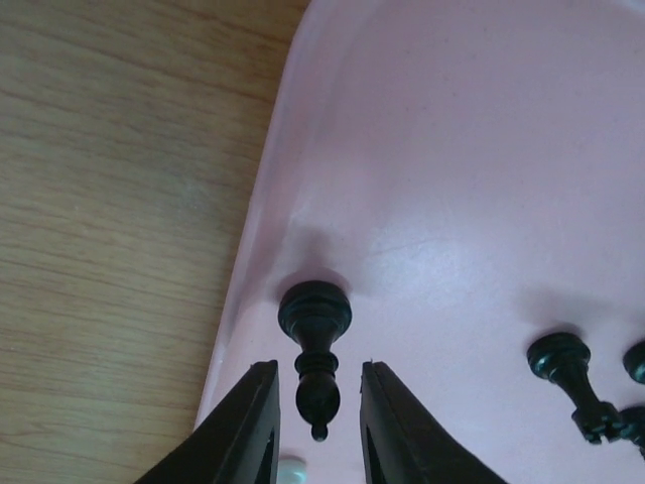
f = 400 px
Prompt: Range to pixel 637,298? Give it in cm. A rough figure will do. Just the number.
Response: 11

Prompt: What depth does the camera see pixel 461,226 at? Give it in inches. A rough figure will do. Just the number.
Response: 4

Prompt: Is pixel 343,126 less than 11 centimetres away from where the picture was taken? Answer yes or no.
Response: yes

